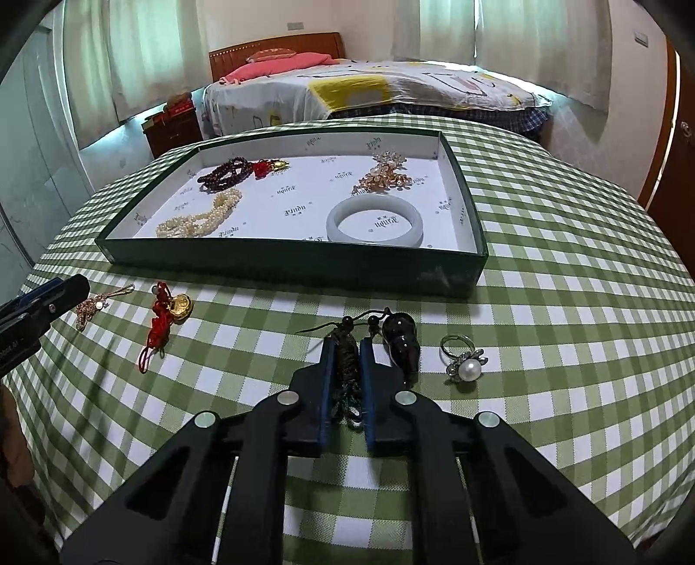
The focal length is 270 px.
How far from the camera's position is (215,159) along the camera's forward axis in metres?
0.320

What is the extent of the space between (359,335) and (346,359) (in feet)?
0.079

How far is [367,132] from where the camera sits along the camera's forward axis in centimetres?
27.5

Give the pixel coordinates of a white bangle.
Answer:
[376, 222]

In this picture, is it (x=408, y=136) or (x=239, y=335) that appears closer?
(x=239, y=335)

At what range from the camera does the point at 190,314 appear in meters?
0.154

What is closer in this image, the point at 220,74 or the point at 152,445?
the point at 152,445

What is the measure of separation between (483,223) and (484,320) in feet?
0.317

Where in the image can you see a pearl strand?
(200, 222)

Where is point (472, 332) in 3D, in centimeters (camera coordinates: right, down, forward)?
(6.8, 2.8, 13.3)

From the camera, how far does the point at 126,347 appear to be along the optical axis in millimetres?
137

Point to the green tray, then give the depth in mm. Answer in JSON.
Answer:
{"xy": [304, 265], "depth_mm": 149}

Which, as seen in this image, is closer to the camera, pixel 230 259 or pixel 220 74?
pixel 230 259

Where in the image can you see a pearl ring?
(465, 365)

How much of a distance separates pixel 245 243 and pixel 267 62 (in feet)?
7.534

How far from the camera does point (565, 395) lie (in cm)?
9.9

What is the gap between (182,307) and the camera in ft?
0.501

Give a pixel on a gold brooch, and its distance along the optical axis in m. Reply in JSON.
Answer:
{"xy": [382, 174], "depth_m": 0.242}

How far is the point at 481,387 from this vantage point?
0.112 meters

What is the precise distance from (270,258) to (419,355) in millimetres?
96

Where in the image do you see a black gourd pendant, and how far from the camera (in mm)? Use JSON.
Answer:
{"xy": [402, 341], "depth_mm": 120}

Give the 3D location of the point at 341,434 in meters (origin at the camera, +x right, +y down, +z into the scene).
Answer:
(-0.003, 0.068, 0.104)

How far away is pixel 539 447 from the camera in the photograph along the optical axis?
0.085 meters
